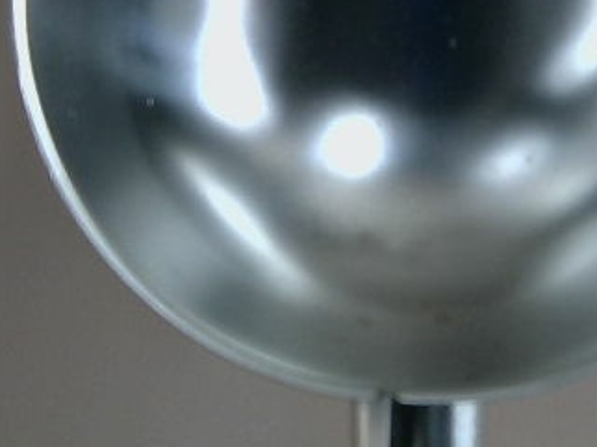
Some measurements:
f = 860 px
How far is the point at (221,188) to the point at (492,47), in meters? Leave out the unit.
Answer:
0.046
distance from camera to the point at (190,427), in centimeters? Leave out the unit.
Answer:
44.0
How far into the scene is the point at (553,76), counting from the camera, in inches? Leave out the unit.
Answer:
5.0
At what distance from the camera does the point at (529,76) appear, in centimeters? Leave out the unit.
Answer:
12.8
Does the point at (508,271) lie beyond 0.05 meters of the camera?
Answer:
yes
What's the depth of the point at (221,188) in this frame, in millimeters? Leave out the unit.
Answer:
131
